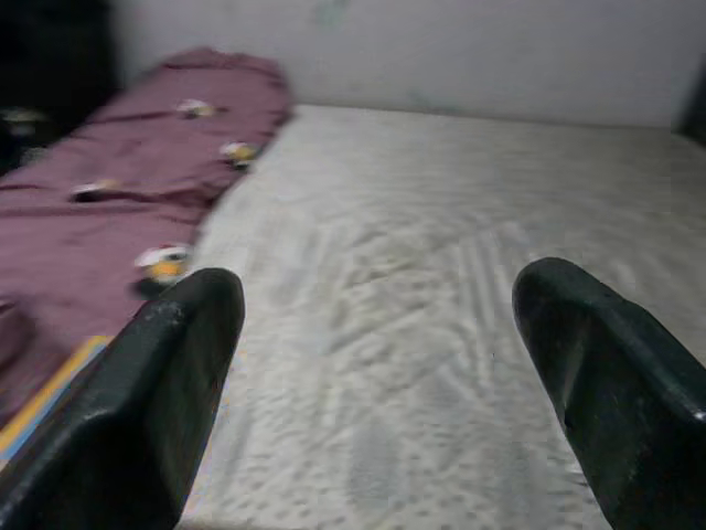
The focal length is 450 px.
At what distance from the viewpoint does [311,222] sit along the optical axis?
2.753 feet

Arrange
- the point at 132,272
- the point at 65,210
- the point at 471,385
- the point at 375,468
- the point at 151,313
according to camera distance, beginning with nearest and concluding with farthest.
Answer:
1. the point at 151,313
2. the point at 375,468
3. the point at 471,385
4. the point at 132,272
5. the point at 65,210

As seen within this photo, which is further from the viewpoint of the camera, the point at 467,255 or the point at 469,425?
the point at 467,255

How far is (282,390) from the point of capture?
524 millimetres

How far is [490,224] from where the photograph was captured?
86.1 cm

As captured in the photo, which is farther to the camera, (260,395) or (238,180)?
(238,180)

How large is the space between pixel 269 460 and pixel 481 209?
651 mm

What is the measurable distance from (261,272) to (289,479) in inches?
13.69

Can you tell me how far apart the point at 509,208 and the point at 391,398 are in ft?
1.824

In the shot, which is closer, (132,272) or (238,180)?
(132,272)

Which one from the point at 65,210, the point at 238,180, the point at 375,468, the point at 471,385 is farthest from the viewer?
the point at 238,180

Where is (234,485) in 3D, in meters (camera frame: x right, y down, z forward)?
(-0.117, 0.210, 0.430)

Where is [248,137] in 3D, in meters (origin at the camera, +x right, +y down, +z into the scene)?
(-0.261, -0.314, 1.093)

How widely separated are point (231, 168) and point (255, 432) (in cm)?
65.0

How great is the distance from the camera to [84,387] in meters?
0.060

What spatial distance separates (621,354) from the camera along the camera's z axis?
6.7 cm

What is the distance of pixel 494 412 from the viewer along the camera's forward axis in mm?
508

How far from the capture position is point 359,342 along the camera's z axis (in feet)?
1.937

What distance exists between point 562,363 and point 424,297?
0.592 meters

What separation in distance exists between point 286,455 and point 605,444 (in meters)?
0.433

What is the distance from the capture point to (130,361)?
6.4cm

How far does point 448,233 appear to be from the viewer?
32.55 inches

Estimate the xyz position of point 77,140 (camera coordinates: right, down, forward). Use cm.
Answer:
(-64.7, -29.3, 103.8)
